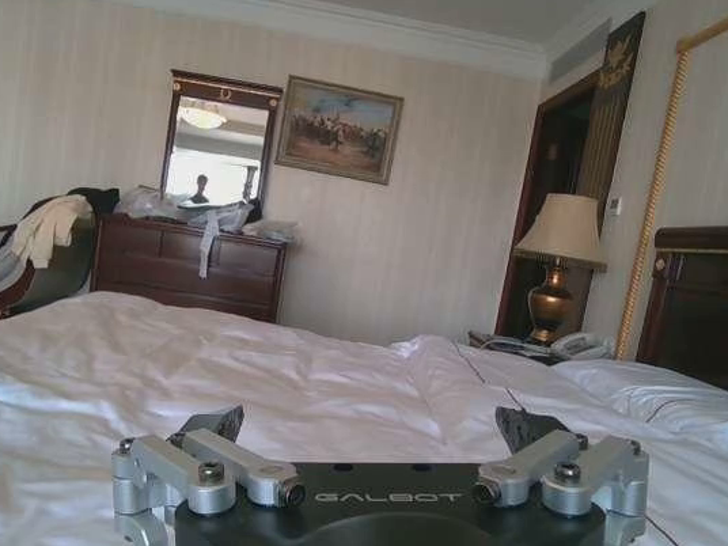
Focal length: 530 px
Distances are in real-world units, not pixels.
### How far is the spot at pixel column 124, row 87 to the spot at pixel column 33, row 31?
0.70m

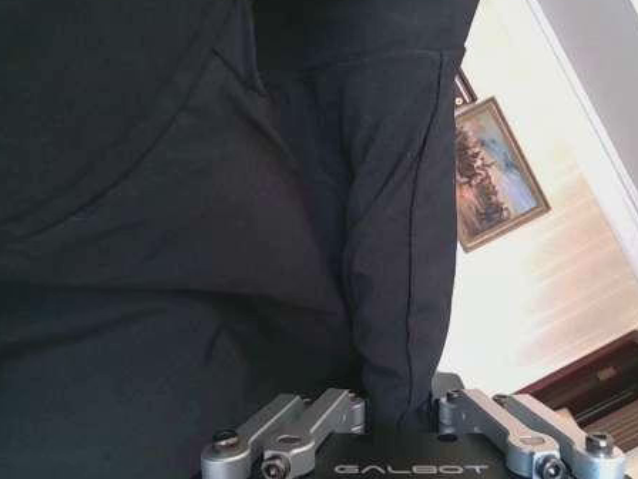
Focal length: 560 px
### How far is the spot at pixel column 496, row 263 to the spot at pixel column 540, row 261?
0.29m

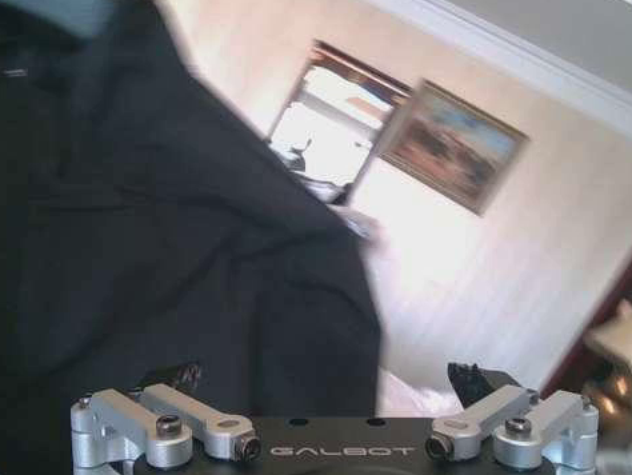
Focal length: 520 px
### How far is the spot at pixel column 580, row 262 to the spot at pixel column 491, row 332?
0.76m

